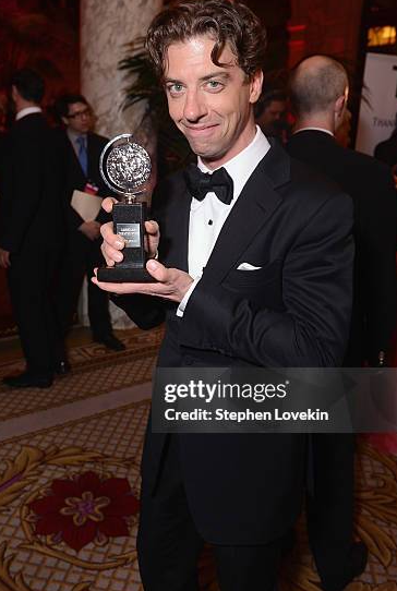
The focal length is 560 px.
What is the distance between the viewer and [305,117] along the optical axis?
2.49 m

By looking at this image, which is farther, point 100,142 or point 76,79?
point 76,79

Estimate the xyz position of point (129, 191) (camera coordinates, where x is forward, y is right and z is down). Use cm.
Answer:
(161, -20, -30)

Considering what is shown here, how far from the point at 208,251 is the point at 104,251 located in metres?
0.30

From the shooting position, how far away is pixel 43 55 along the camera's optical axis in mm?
14229

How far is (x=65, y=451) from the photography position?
10.9ft

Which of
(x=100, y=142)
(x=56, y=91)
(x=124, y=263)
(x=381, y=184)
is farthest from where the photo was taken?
(x=56, y=91)

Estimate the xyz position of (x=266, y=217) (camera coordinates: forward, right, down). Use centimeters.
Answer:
(144, 18, -20)

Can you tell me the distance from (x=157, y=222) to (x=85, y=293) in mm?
4114

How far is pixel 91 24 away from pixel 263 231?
4471mm

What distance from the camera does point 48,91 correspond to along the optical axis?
592 inches

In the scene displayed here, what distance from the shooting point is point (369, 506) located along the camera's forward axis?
9.72ft

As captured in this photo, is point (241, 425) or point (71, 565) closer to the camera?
point (241, 425)

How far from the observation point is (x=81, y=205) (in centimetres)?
456

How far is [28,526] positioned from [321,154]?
86.8 inches

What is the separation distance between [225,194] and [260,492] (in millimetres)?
829

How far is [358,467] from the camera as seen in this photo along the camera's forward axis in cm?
333

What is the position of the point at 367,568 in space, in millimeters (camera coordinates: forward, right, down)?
(2537, 765, 1239)

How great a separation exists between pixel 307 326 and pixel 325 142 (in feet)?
4.35

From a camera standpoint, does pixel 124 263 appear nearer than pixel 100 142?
Yes

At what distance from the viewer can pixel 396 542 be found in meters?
2.71

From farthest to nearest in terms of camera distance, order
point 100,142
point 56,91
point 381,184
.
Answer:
point 56,91, point 100,142, point 381,184

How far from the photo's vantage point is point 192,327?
1.39 meters
